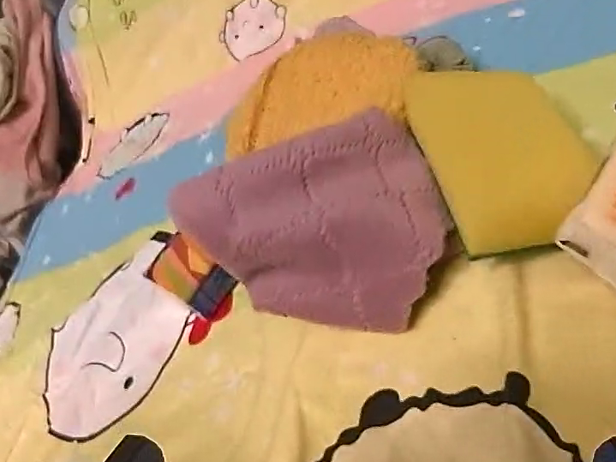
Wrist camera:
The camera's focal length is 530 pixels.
Moving the yellow sponge at [510, 167] over to the purple quilted cloth at [333, 222] requires a horizontal shift in the frame to the left.
In this photo, the way the orange fuzzy cloth at [329, 79] must go, left or right, to reach the yellow sponge at [510, 167] is right.
Considering only the image's vertical axis, the way the yellow sponge at [510, 167] lies from the orange fuzzy cloth at [329, 79] is down.
